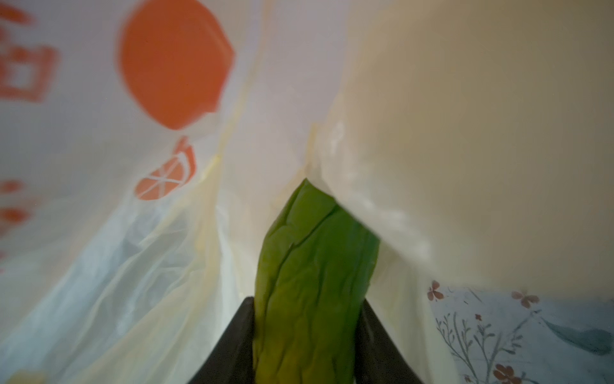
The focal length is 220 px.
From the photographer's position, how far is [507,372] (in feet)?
0.461

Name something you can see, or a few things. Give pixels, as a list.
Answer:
- green oblong fruit (312, 273)

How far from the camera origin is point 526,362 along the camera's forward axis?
5.40 inches

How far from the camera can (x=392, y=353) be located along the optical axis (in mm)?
63

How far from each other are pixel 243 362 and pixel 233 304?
0.114 m

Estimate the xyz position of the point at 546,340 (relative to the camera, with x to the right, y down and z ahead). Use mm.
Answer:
(152, 91, 135)

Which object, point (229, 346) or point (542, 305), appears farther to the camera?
point (542, 305)

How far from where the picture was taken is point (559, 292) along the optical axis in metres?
0.137

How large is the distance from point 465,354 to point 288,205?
177mm

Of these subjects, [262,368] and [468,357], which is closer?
[262,368]

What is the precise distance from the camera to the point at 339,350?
0.067 metres

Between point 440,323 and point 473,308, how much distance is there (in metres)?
0.026

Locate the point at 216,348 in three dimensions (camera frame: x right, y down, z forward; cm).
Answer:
(-2.7, 4.6, 6.5)

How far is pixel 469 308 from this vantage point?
0.515 ft

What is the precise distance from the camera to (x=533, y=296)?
142 mm

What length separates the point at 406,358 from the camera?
0.526ft

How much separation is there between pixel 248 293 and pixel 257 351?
0.172 m
